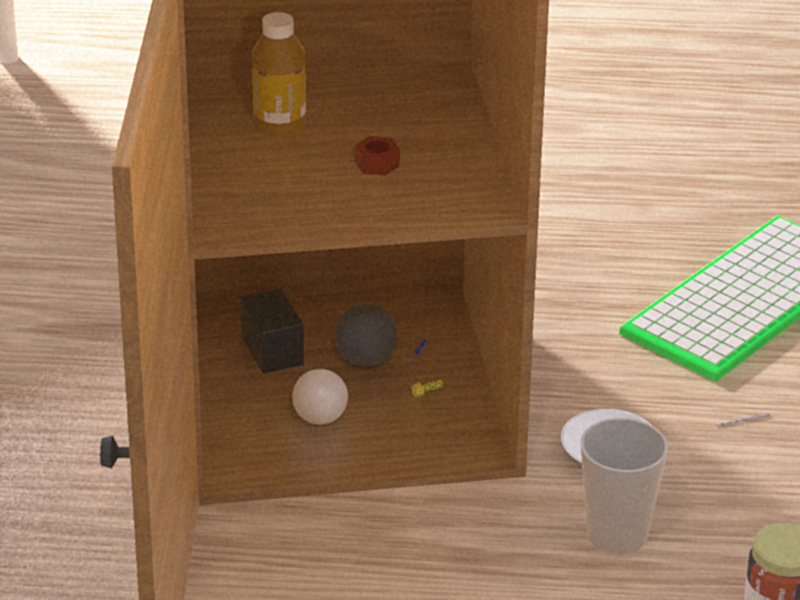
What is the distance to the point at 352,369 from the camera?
2.76 meters

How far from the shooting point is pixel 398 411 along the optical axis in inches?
106.34

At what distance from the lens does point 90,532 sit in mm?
2552

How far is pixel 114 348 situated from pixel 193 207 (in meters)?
0.38

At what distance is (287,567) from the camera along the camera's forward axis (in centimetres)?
251.3

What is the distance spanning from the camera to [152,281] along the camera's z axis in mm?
2141

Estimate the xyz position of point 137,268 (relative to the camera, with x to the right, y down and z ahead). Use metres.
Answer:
(-0.206, -0.025, 2.040)

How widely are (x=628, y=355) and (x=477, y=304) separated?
17.4 centimetres

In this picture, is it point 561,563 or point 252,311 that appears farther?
point 252,311

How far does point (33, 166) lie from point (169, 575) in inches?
35.54

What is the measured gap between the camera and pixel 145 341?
2106mm

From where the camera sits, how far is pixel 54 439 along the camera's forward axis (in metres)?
2.67

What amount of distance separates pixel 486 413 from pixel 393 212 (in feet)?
1.05

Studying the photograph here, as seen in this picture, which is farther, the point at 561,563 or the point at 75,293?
the point at 75,293

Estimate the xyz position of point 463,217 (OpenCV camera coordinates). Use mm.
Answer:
(60, -78, 2464)

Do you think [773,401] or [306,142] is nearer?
[306,142]

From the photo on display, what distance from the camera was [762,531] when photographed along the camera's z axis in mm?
2409
